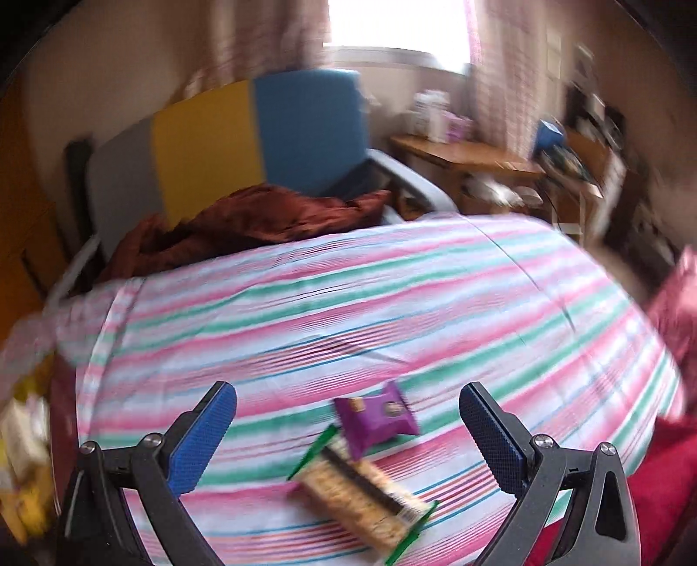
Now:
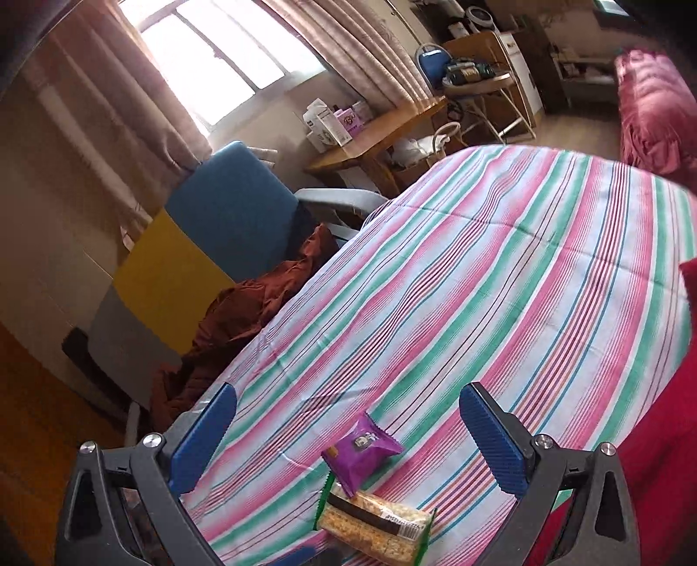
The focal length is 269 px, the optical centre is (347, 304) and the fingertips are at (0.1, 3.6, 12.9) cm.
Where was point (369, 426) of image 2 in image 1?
[397, 397]
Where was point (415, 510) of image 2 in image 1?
[412, 496]
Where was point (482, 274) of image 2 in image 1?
[525, 325]
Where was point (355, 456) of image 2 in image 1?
[380, 420]
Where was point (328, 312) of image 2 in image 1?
[376, 269]
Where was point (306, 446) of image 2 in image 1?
[303, 382]
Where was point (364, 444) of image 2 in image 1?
[394, 411]
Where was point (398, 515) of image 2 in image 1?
[401, 495]
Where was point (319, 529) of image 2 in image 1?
[292, 480]
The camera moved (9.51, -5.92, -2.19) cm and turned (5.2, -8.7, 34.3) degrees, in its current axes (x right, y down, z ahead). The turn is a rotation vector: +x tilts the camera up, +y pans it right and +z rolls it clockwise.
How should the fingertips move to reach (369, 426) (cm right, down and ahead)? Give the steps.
Same point in image 1: (397, 397)
Lens distortion: small
Without the rotation = (397, 397) rotated by (-5.2, 8.7, -34.3) degrees = (497, 368)
Parallax in x = 497 - 369 = 128 px
Pixels from centre = 497 - 347 = 150 px
Depth = (focal length · move right - pixels from centre · move ahead) / parallax = (269 · 9.51 - 150 · (-2.19)) / 128 = (2558.19 - (-328.5)) / 128 = 2886.69 / 128 = 22.6 cm
Right of the camera ≈ 2.0 cm
Down from the camera ≈ 11.1 cm
From the fingertips = (right, down, depth) - fingertips = (2.0, 11.1, 22.6) - (0.1, 3.6, 12.9) = (1.9, 7.5, 9.7) cm
Would closing now pinch that exact spot? no
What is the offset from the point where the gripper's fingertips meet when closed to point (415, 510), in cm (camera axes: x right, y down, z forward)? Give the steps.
Same point in image 1: (412, 496)
Lens distortion: too large to triangulate
Depth by eye ≈ 15.2 cm
Right of the camera ≈ 5.1 cm
Down from the camera ≈ 15.4 cm
From the fingertips = (right, down, depth) - fingertips = (5.1, 15.4, 15.2) - (0.1, 3.6, 12.9) = (5.0, 11.8, 2.3) cm
Would closing now pinch that exact spot? no
